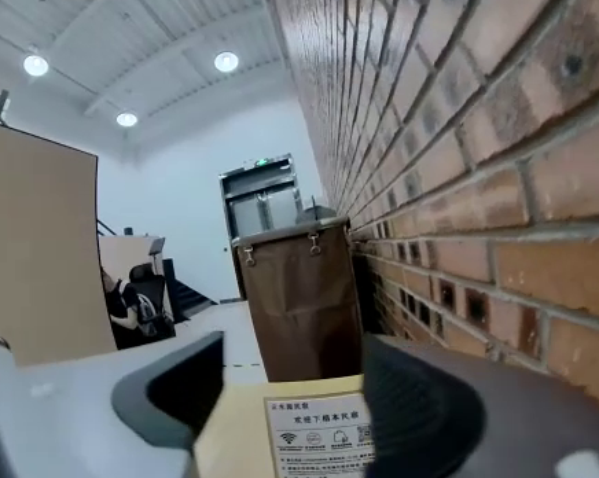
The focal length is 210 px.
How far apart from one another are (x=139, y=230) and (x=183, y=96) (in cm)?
406.1

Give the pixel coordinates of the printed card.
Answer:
(320, 444)

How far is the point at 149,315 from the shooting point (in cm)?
157.0

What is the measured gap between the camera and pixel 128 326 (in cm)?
132.3

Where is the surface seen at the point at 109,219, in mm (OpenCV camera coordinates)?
(-4946, -495, 4248)

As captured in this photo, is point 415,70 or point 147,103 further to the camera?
point 147,103

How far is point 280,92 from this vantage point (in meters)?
4.62

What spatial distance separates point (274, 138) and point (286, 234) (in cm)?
473.7

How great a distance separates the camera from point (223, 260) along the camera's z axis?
4.89 m

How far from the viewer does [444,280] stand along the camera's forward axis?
27.8 centimetres

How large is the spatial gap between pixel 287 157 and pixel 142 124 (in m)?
4.98

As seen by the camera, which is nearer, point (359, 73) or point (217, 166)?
point (359, 73)

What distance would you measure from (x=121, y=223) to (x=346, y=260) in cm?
632.9

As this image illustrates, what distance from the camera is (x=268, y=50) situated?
405.2 cm

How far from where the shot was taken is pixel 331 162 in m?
1.46

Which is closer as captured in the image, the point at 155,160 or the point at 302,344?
the point at 302,344

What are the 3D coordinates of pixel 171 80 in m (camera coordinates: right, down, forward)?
(-3.273, -4.039, 3.974)

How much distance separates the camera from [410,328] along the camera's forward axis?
467 mm
